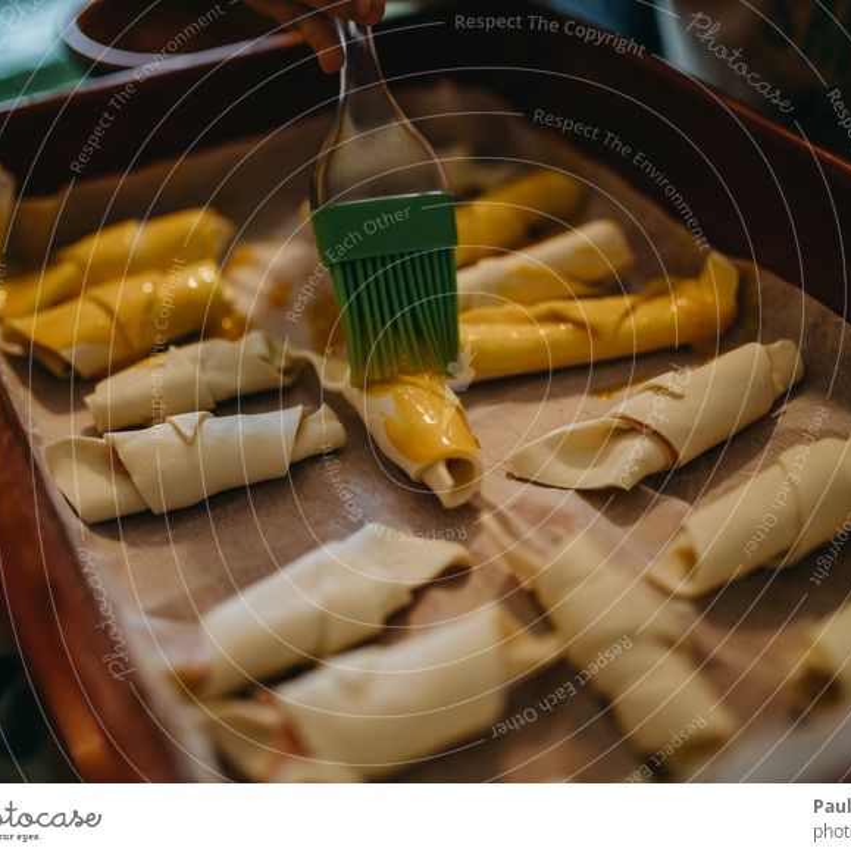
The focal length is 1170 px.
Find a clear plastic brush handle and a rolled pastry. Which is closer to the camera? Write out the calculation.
Clear plastic brush handle: at (371, 135), depth ~ 33.7 cm
Rolled pastry: at (381, 703), depth ~ 28.9 cm
Depths: 28.9 < 33.7
Answer: rolled pastry
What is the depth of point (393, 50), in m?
0.468
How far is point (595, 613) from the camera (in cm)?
30.5
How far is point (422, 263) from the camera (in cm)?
33.9
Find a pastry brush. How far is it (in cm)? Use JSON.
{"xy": [384, 228], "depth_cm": 33.0}
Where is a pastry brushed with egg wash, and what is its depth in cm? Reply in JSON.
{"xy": [598, 324], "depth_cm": 38.5}
